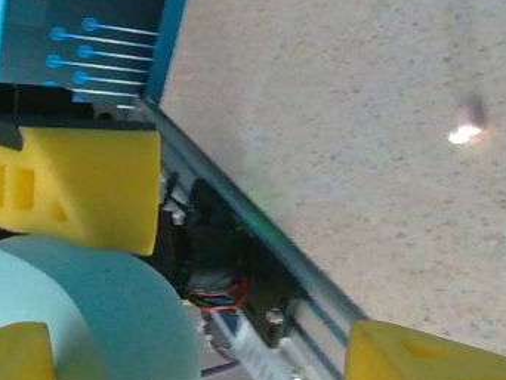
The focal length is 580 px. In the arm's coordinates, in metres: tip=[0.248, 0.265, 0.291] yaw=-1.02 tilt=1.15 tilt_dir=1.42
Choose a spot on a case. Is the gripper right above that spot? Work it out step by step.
Case: at (85, 352)
Going straight down, the gripper lands: right of the picture
Error right in the picture ≈ -0.009 m
Error up in the picture ≈ 0.000 m
Picture right, in the arm's axes = (cos(yaw), sin(yaw)) = (cos(-1.02), sin(-1.02)) = (0.523, -0.852)
Picture up, in the arm's axes = (-sin(yaw), cos(yaw)) = (0.852, 0.523)
Move = error right × picture right + error up × picture up = -0.009 × (0.523, -0.852) + 0.000 × (0.852, 0.523) = (-0.005, 0.008) m
New position = tip + move = (0.248, 0.265) + (-0.005, 0.008) = (0.243, 0.273) m
Length of the move = √((-0.005)² + 0.008²) = 0.009 m
Lined up (within 0.02 m)? 0.009 < 0.02, so yes
